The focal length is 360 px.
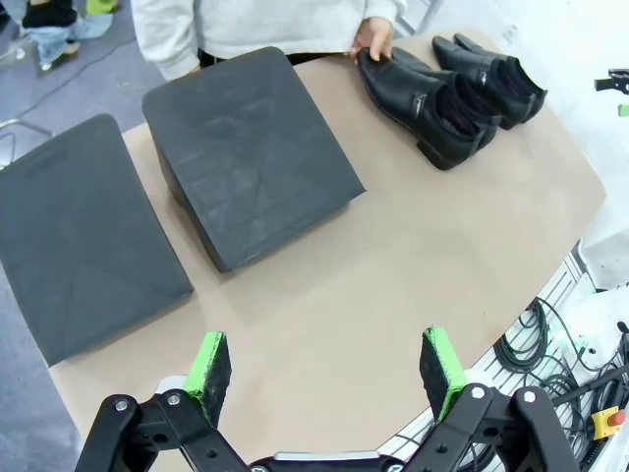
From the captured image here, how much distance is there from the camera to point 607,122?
1151 mm

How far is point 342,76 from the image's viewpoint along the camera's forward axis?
619mm

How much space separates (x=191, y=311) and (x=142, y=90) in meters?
1.43

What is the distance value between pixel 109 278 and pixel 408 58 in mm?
647

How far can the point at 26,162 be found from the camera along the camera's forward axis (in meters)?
0.33

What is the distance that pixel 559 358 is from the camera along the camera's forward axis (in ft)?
2.24

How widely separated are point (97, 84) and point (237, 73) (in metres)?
1.47

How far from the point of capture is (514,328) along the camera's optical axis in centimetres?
67.8

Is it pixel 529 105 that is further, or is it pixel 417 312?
pixel 529 105

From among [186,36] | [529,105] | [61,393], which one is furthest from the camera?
[529,105]

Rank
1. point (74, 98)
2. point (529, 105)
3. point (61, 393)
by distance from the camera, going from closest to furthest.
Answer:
1. point (61, 393)
2. point (529, 105)
3. point (74, 98)

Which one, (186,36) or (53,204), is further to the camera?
(186,36)

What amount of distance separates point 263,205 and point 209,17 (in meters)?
0.34

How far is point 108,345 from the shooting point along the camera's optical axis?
398mm

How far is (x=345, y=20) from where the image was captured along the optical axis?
560mm

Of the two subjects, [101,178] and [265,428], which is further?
[265,428]

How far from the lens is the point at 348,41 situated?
1.948ft

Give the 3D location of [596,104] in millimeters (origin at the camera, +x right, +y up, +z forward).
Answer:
(1281, 614, 1158)

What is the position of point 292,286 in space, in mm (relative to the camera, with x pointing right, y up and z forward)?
(-29, -63, 475)

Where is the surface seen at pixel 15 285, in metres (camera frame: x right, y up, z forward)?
(-0.357, -0.055, 0.313)

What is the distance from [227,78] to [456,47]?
1.788 ft

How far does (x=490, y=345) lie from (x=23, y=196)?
697 mm

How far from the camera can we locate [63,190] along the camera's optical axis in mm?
345
